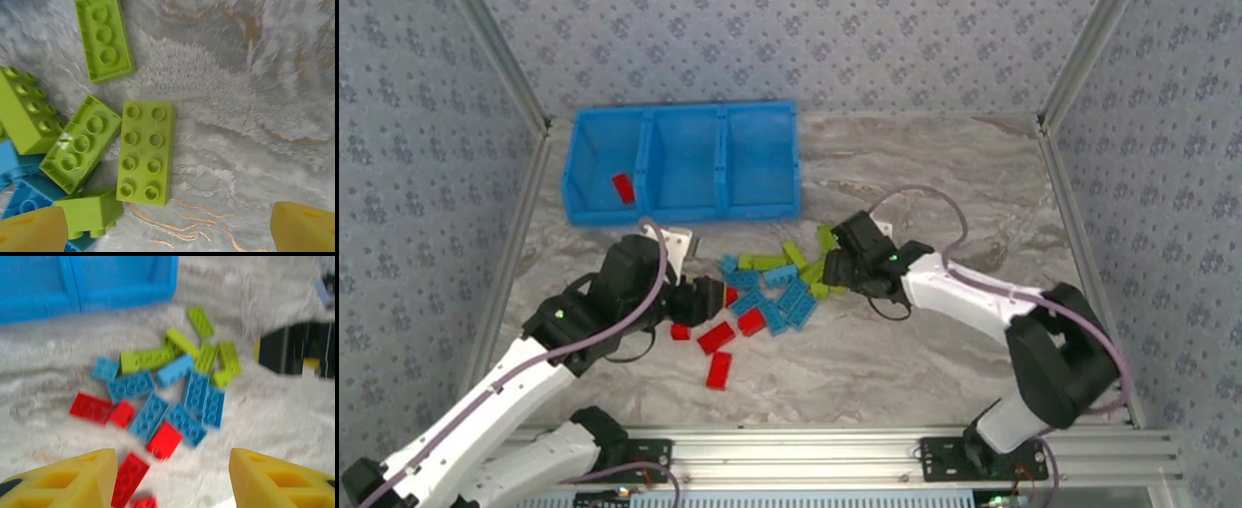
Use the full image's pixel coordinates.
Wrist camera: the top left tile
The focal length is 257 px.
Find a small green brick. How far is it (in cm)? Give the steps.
Pixel: (90, 214)
Endpoints: (87, 196), (94, 238)
Size in the image = √((94 − 87)² + (238 − 196)²) = 43 px
Physical size ≈ 2.6 cm
Distance = focal length × physical size ÷ size in the image = 257 × 2.6 ÷ 43 = 15.5 cm
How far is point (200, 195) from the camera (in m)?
0.169
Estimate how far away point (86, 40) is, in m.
0.185
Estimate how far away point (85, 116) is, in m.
0.179
